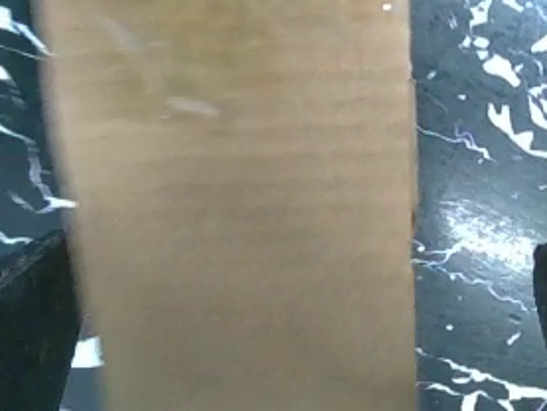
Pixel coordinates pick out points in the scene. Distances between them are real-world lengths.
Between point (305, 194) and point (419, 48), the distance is 7 inches.
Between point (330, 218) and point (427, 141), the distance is 7 inches.
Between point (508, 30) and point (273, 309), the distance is 8 inches.
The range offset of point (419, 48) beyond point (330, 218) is 7 inches.
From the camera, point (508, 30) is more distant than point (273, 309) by 6 inches.
